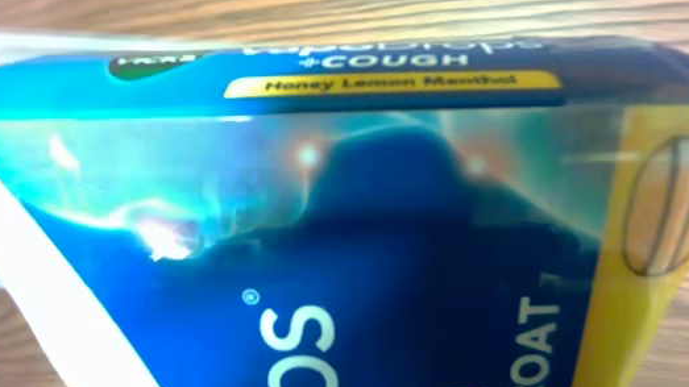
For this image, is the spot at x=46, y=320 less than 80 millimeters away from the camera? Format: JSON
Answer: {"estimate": true}
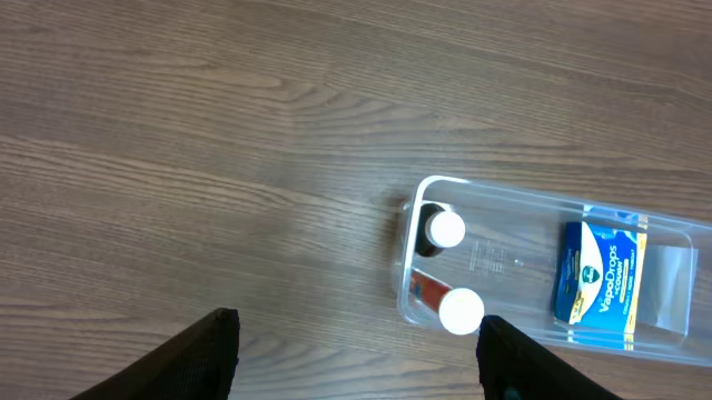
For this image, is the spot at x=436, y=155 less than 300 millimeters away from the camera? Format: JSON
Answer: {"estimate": false}
